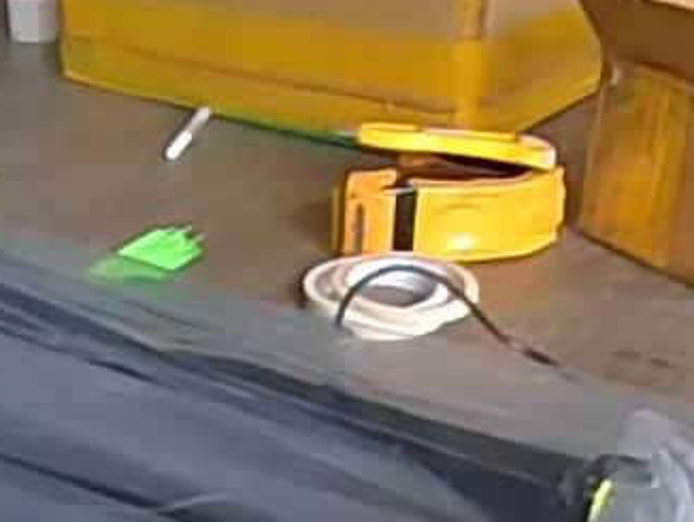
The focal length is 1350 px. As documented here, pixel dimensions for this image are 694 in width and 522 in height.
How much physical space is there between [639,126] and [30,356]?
1.643 feet

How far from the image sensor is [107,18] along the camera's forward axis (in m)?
1.276

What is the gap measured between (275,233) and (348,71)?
216mm

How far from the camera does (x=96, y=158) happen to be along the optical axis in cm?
113.3

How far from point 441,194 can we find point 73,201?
0.959 ft

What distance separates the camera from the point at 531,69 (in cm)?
124.2

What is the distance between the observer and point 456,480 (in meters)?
0.449

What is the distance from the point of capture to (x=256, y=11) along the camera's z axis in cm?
118.8

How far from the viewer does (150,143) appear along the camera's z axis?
117.1cm

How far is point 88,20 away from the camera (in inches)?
50.39

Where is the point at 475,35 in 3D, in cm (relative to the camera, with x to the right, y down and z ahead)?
(9.9, -17.4, 107.2)

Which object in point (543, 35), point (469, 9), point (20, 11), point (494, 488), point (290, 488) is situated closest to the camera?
point (494, 488)

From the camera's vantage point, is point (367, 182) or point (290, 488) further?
point (367, 182)

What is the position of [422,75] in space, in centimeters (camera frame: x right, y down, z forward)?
(6.0, -14.8, 110.5)

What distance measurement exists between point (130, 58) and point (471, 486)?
0.914 m

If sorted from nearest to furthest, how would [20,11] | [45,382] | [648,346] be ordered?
1. [45,382]
2. [648,346]
3. [20,11]

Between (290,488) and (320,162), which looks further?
(320,162)

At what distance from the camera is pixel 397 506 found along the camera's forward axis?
47.4 centimetres

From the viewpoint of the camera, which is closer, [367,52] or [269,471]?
[269,471]

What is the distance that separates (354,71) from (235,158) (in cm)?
12.4

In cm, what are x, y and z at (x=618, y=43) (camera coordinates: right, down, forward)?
(17.5, -14.1, 90.9)

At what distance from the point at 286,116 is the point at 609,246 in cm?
35.8

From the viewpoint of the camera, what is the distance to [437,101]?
1.104m
